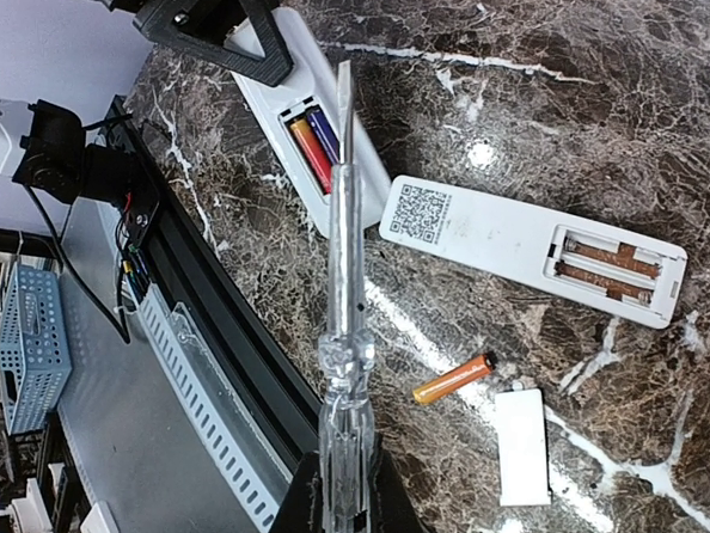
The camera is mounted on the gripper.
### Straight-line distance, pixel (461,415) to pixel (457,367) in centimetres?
2.7 cm

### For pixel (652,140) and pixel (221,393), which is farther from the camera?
Pixel (221,393), I'd say.

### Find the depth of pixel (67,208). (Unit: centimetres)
The depth is 59.0 cm.

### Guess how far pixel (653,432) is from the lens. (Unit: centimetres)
Its depth is about 14.4 cm.

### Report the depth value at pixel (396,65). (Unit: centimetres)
24.3 cm, roughly.

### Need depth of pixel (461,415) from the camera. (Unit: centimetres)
It's roughly 19.8 cm from the lens.

